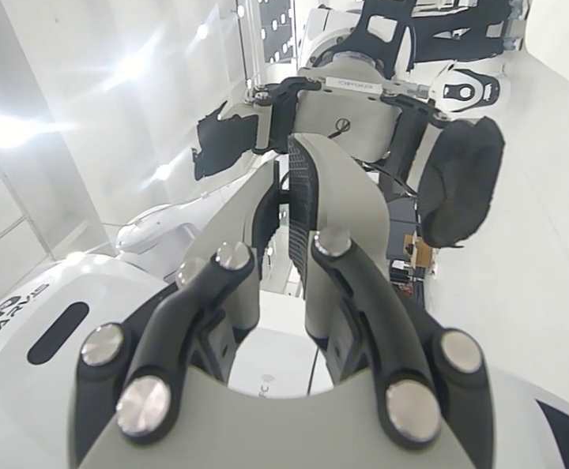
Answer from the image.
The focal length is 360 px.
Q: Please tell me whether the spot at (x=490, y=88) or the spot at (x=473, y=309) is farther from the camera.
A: Looking at the spot at (x=490, y=88) and the spot at (x=473, y=309), the one further back is the spot at (x=473, y=309).
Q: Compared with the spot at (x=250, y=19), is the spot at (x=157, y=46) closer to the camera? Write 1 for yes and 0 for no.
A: 1
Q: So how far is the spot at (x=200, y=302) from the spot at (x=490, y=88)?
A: The distance of the spot at (x=200, y=302) from the spot at (x=490, y=88) is about 3.10 meters.
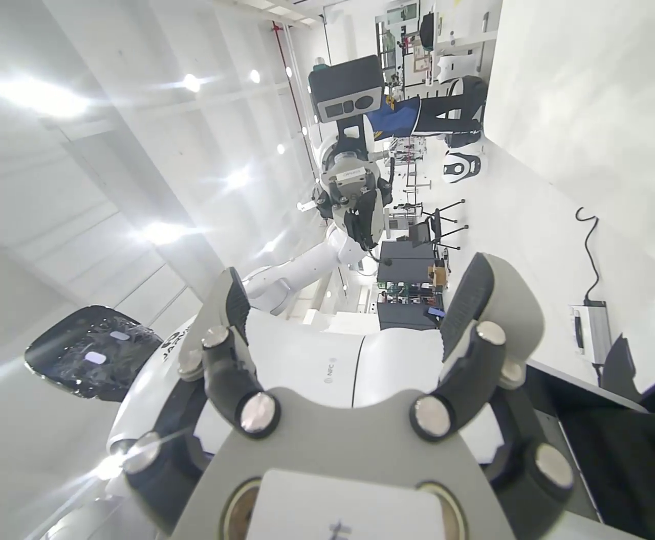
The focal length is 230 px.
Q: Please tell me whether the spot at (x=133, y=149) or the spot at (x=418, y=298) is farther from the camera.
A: Looking at the spot at (x=133, y=149) and the spot at (x=418, y=298), the one further back is the spot at (x=418, y=298).
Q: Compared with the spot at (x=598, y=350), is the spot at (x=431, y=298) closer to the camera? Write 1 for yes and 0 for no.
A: 0
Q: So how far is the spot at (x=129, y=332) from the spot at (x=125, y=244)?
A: The distance of the spot at (x=129, y=332) from the spot at (x=125, y=244) is about 3.74 meters.
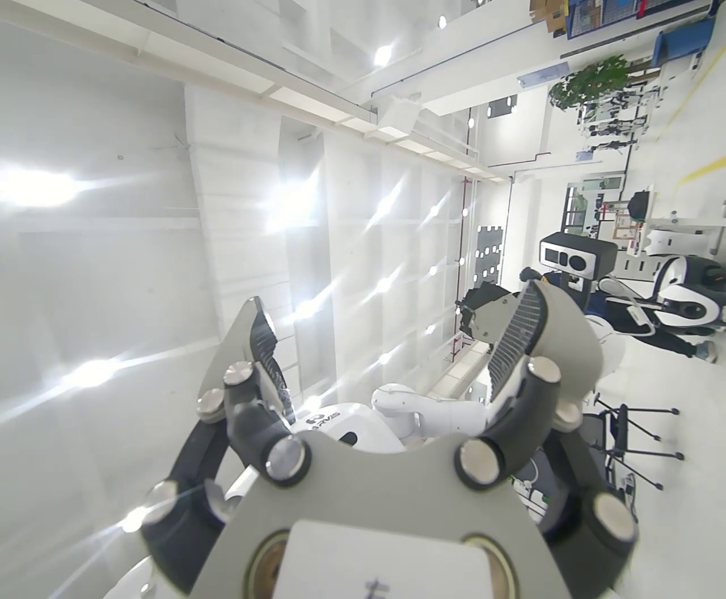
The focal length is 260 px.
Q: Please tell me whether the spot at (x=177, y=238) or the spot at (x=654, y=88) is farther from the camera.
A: Looking at the spot at (x=177, y=238) and the spot at (x=654, y=88), the one further back is the spot at (x=654, y=88).
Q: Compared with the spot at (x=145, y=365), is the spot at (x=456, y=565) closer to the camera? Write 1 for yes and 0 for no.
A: 1
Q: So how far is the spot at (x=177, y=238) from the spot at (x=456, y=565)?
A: The distance of the spot at (x=177, y=238) from the spot at (x=456, y=565) is about 4.17 meters.
